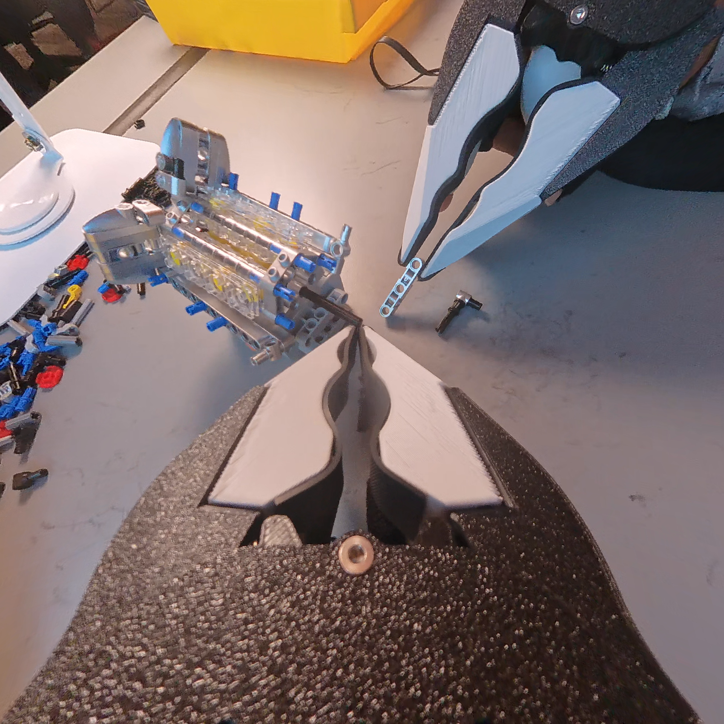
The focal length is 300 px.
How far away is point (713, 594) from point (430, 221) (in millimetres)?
202

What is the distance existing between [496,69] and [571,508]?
17.2 cm

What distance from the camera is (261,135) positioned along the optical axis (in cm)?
29.0

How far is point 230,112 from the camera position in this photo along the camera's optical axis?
1.026 ft

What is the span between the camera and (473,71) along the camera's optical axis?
13.5 cm

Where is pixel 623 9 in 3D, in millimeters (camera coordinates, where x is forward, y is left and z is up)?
(111, -96, 129)

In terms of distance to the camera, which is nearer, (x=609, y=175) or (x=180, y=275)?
(x=180, y=275)

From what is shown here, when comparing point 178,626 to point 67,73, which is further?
point 67,73

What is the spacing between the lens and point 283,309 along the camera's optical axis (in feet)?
0.48

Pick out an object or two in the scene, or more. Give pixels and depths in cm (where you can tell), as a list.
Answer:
- black cable (391, 70)
- grey table (587, 352): 16.9 cm
- grey elbow (464, 297): 18.4 cm
- yellow bin (274, 27): 31.5 cm
- black axle (329, 307): 14.7 cm

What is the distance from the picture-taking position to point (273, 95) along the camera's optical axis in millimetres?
316

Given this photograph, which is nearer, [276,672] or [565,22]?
[276,672]

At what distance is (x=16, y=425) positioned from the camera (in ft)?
0.63

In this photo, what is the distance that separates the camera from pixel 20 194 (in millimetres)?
282

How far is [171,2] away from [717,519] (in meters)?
0.63

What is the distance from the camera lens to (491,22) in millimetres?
129

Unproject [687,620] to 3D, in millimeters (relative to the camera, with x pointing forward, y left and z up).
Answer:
(121, -129, -103)

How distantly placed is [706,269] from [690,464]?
11.9 cm
